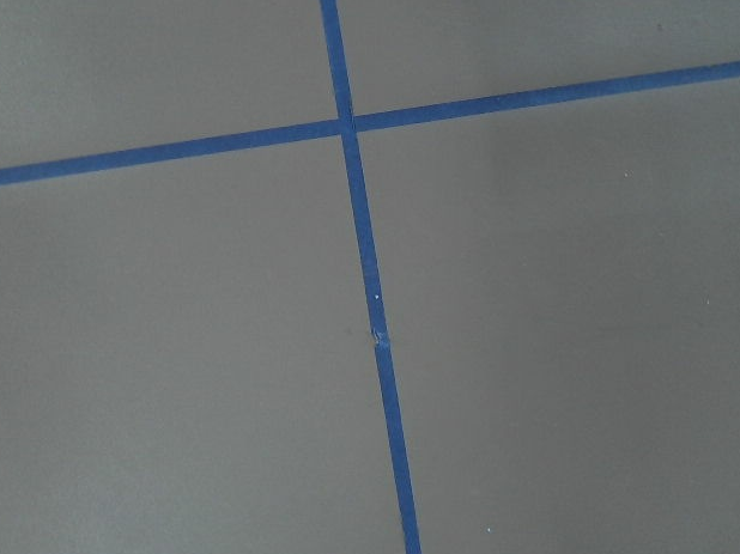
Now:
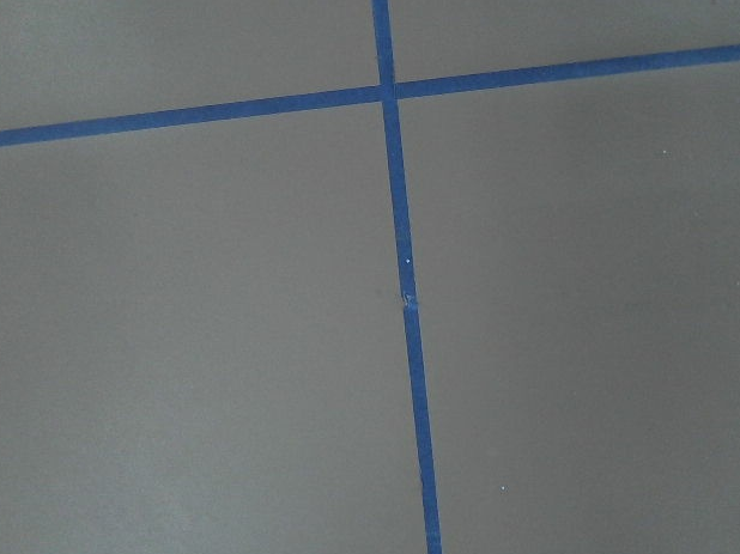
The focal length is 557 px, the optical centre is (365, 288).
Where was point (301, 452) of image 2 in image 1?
[273, 509]
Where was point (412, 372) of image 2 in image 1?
[387, 414]
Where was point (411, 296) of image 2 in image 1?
[382, 333]
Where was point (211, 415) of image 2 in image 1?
[173, 476]
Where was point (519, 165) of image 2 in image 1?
[483, 194]
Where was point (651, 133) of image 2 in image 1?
[611, 157]
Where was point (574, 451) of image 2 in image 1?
[558, 485]
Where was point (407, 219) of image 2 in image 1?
[374, 254]
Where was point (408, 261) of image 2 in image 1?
[377, 297]
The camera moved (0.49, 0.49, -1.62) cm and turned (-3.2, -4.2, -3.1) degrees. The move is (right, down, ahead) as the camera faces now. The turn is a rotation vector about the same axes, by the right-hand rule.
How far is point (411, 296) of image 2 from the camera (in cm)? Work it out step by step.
In image 1: (382, 333)
Lens distortion: small
Without the rotation = (382, 333) rotated by (3.2, 4.2, 3.1) degrees = (421, 304)
Disparity in x = 421 - 411 = 10 px
Pixels from centre = 421 - 365 = 56 px
Depth = (focal length · move right - pixels from centre · move ahead) / disparity = (557 · 0.49 - 56 · (-1.62)) / 10 = (272.93 - (-90.72)) / 10 = 363.65 / 10 = 36.4 cm
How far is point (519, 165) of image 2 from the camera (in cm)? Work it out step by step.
In image 1: (483, 194)
Lens distortion: small
Without the rotation = (483, 194) rotated by (3.2, 4.2, 3.1) degrees = (534, 167)
Disparity in x = 534 - 519 = 15 px
Pixels from centre = 534 - 365 = 169 px
Depth = (focal length · move right - pixels from centre · move ahead) / disparity = (557 · 0.49 - 169 · (-1.62)) / 15 = (272.93 - (-273.78)) / 15 = 546.71 / 15 = 36.4 cm
